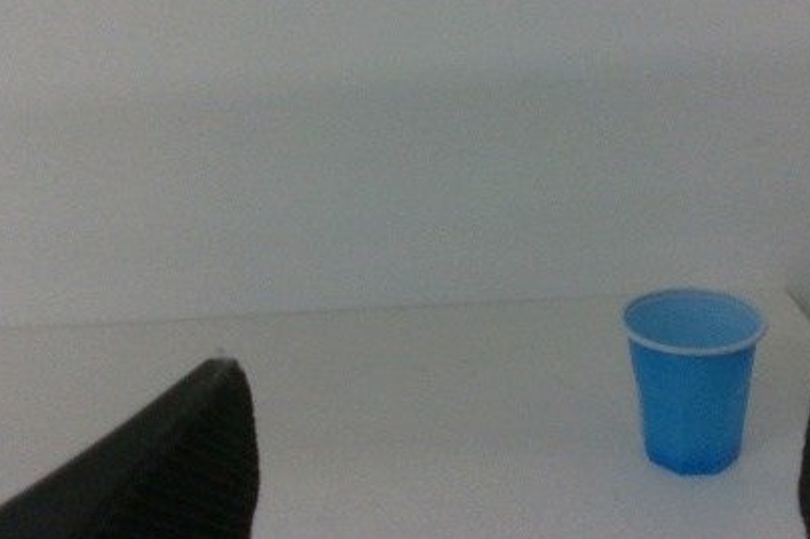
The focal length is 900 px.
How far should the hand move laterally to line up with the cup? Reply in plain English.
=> The left/right displacement of the cup relative to the tool tip is 10.4 cm to the right.
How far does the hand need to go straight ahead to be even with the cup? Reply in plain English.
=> Depth-wise, along the approach, the cup lies in front of the fingers by 31.8 cm.
